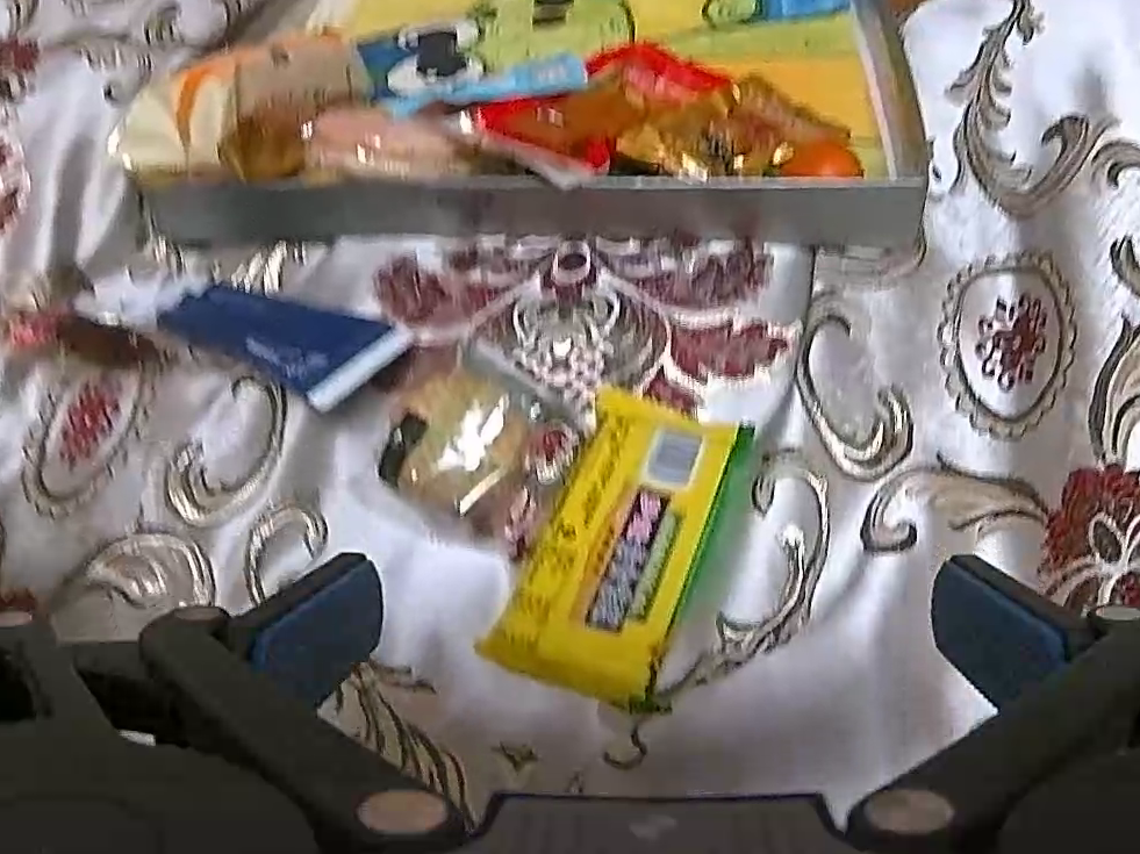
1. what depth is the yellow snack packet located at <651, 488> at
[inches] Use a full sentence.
In this image, the depth of the yellow snack packet located at <651, 488> is roughly 11.1 in.
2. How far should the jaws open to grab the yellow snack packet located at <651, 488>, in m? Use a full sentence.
The real width of the yellow snack packet located at <651, 488> is roughly 0.050 m.
